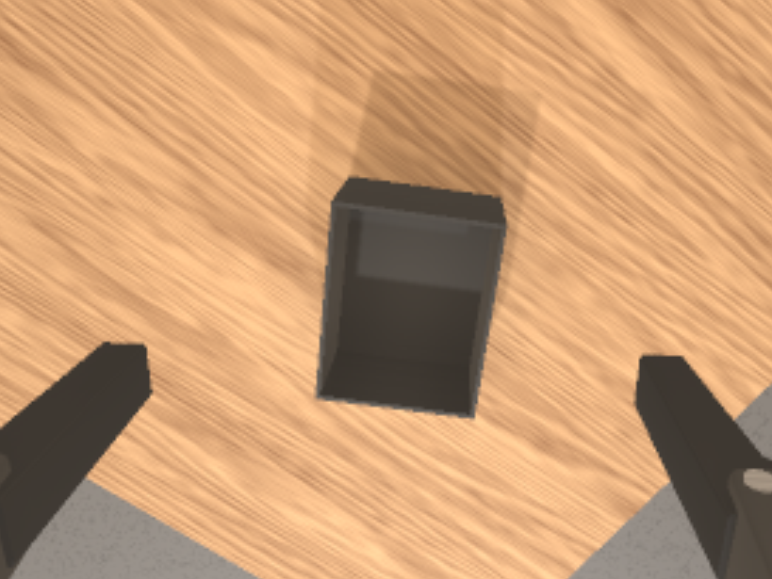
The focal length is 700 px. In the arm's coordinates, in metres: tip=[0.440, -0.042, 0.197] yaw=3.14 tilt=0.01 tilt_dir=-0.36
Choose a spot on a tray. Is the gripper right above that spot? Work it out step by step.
Tray: at (408, 295)
Where the gripper would land: (433, 170)
Offset right in the picture ≈ -0.012 m
Offset up in the picture ≈ -0.063 m
Picture right, in the arm's axes = (cos(yaw), sin(yaw)) = (cos(3.14), sin(3.14)) = (-1.000, 0.002)
Picture up, in the arm's axes = (-sin(yaw), cos(yaw)) = (-0.002, -1.000)
Move = offset right × picture right + offset up × picture up = -0.012 × (-1.000, 0.002) + (-0.063) × (-0.002, -1.000) = (0.012, 0.063) m
New position = tip + move = (0.440, -0.042) + (0.012, 0.063) = (0.452, 0.021) m
Distance to move = √(0.012² + 0.063²) = 0.064 m
Lined up (within 0.02 m)? 0.064 ≥ 0.02, so no
